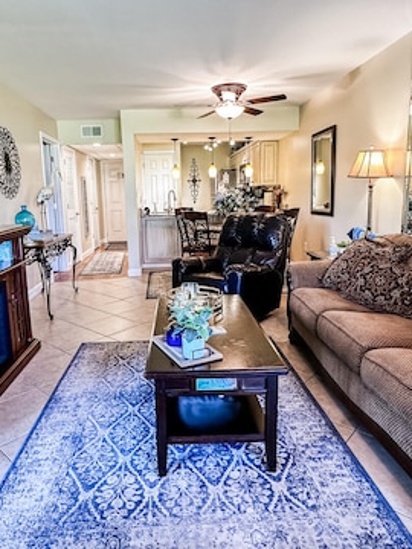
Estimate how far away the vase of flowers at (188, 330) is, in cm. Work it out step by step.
Endpoints: (191, 297), (186, 360)
Actual size ~ 28.3 cm
Size in the image = sqrt((191 - 186)**2 + (360 - 297)**2) = 63 px
Focal length ~ 410 px
Distance from the camera = focal length * actual size / size in the image = 410 * 28.3 / 63 = 184.2 cm
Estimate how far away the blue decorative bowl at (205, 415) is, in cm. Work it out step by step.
Endpoints: (177, 412), (240, 410)
Actual size ~ 31.8 cm
Size in the image = sqrt((240 - 177)**2 + (412 - 410)**2) = 63 px
Distance from the camera = focal length * actual size / size in the image = 410 * 31.8 / 63 = 207.0 cm
